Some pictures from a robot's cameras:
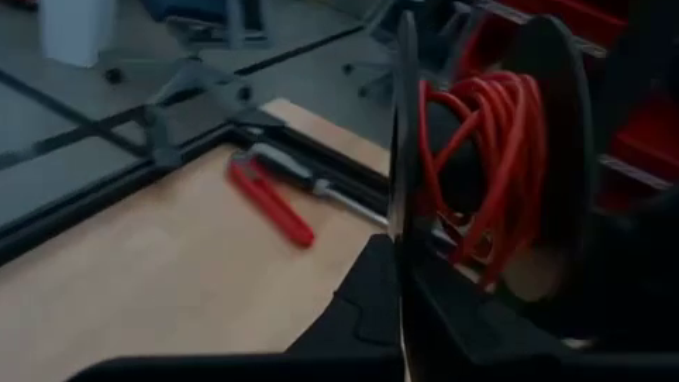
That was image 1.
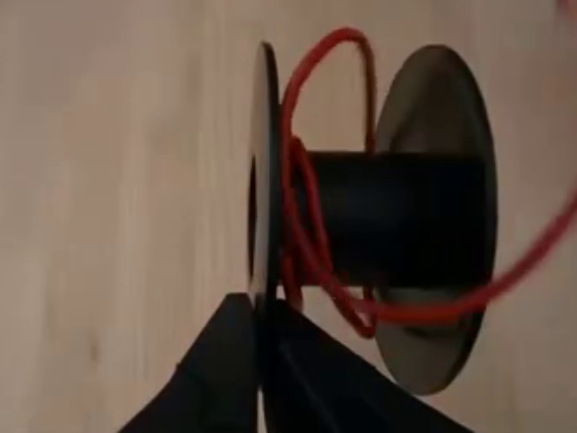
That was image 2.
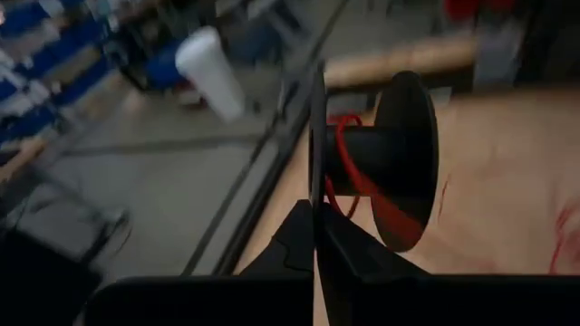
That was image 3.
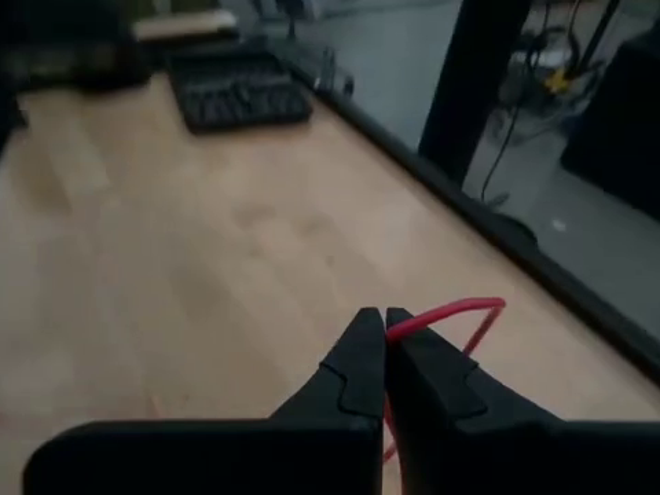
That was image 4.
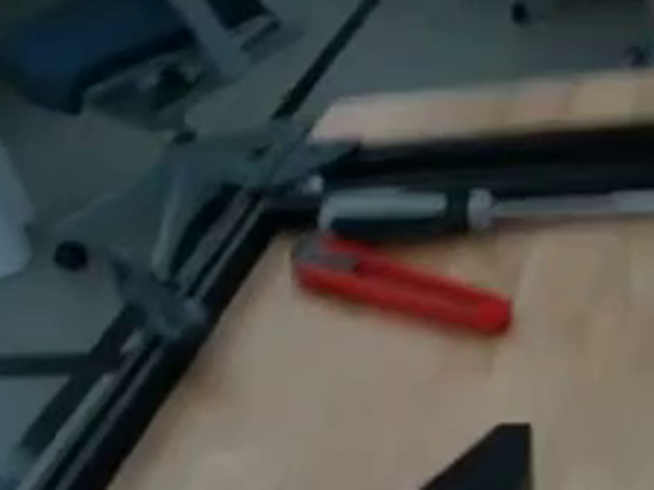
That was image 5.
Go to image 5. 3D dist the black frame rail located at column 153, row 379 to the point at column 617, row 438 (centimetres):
23.9
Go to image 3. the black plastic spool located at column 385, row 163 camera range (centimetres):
11.4
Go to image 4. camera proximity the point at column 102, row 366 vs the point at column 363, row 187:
point at column 102, row 366
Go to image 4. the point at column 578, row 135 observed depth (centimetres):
197.3
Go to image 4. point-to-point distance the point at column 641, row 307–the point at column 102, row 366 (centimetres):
172.7
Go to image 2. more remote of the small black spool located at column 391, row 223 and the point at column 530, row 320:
point at column 530, row 320
